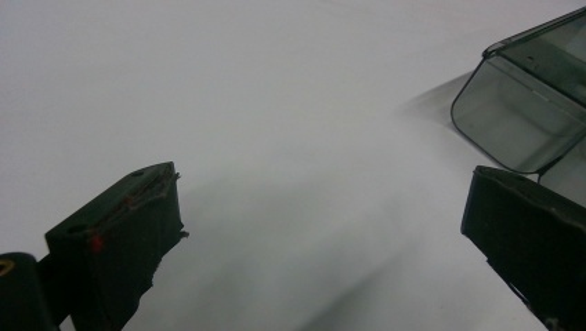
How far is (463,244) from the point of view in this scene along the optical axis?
0.141 meters

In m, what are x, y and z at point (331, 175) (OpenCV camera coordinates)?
(0.019, 0.005, 0.155)

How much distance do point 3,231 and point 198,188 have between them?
0.075 meters

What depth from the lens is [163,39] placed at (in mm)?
208

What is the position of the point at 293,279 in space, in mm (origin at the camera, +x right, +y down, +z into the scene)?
(0, 46, 121)

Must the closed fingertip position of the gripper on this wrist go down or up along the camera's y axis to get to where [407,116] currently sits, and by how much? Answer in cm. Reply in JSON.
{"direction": "up", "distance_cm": 3.9}

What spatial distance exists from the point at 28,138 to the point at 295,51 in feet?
0.544

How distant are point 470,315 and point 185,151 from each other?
14.8cm

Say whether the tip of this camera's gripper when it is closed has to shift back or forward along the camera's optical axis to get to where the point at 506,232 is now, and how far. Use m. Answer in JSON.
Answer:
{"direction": "back", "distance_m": 0.038}

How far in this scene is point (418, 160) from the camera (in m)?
0.169

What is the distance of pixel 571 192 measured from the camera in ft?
0.503

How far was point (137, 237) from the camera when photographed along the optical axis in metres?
0.067

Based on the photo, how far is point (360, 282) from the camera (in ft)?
0.405

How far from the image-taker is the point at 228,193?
0.461ft

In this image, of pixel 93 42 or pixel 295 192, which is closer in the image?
pixel 295 192

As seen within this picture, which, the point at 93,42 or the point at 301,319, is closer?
the point at 301,319

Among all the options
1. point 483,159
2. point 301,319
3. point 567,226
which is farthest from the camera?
point 483,159

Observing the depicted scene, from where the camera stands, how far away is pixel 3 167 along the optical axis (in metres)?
0.134

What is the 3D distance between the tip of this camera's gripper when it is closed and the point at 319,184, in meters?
0.037

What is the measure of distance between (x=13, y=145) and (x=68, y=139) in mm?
23

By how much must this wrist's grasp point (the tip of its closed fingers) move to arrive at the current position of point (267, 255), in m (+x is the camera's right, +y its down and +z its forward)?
(-0.020, 0.030, 0.012)

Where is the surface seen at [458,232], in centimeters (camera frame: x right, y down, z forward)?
(8.0, 3.2, 14.4)

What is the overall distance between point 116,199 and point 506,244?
9.4 cm

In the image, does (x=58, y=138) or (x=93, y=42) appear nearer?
(x=58, y=138)

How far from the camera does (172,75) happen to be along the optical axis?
18.6cm

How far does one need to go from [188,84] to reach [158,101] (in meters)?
0.022

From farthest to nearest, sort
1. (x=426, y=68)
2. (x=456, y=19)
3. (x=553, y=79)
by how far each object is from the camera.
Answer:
1. (x=456, y=19)
2. (x=426, y=68)
3. (x=553, y=79)
